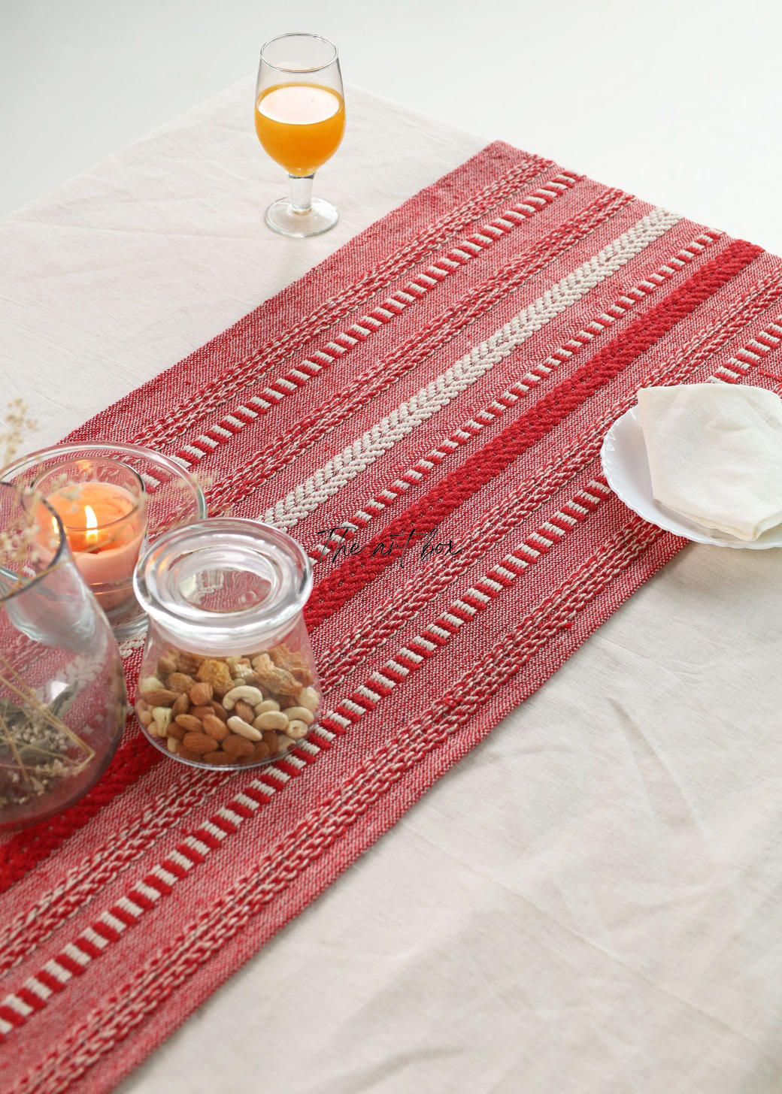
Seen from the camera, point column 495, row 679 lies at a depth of 96.7 centimetres.
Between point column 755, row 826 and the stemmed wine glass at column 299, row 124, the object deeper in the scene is the stemmed wine glass at column 299, row 124.
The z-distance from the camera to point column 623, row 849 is 89.9 centimetres.
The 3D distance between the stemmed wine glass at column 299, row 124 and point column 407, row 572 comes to 36.5 centimetres.
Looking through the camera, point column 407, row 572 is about 102.1 centimetres away.
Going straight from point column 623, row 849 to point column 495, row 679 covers 12.2 centimetres.
